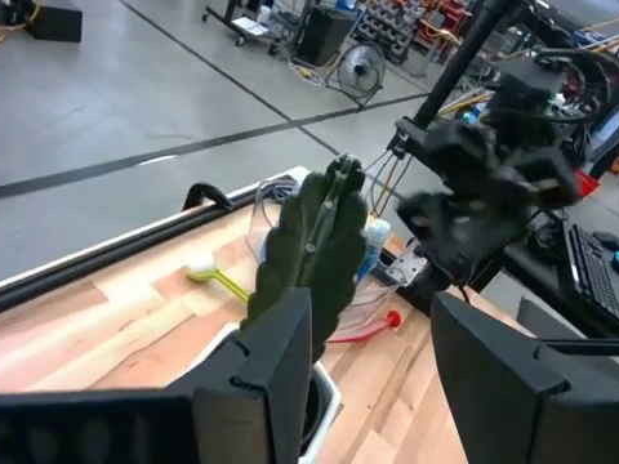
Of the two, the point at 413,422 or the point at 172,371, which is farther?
the point at 413,422

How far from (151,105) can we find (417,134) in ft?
6.725

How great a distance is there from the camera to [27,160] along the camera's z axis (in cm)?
188.2

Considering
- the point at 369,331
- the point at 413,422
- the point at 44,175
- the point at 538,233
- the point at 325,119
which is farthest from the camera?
the point at 325,119

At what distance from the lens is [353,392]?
0.570 metres

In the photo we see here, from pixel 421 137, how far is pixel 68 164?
64.67 inches

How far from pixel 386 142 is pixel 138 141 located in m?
2.059

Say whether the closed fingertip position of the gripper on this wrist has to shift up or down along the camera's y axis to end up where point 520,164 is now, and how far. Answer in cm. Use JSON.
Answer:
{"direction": "up", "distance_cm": 8.4}

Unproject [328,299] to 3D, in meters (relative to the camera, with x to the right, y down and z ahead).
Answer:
(0.012, 0.044, 0.268)

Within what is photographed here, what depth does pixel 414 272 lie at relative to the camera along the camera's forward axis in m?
0.794

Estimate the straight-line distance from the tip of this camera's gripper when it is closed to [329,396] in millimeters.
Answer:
314

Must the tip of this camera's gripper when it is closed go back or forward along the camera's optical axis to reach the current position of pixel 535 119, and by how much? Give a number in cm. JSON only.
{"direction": "forward", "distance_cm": 30.1}

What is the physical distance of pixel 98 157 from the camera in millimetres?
2074

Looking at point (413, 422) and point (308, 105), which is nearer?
point (413, 422)

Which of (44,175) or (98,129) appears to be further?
(98,129)

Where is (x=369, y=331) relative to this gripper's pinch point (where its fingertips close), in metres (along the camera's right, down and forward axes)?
(0.077, 0.137, 0.543)

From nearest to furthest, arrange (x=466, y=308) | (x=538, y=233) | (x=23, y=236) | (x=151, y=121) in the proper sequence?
(x=466, y=308) → (x=538, y=233) → (x=23, y=236) → (x=151, y=121)

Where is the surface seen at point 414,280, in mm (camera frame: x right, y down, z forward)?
(199, 91, 776)

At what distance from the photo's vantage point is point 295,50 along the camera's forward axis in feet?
13.675

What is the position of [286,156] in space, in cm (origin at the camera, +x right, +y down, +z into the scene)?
(-14.3, -49.6, 277.5)

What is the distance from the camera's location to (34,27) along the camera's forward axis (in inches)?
102.59

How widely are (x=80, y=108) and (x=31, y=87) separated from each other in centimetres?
26.1

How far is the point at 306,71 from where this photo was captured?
4.063 meters

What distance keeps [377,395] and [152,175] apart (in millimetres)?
1846

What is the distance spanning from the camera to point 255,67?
3.760 m

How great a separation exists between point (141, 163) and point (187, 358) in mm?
1855

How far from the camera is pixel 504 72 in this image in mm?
414
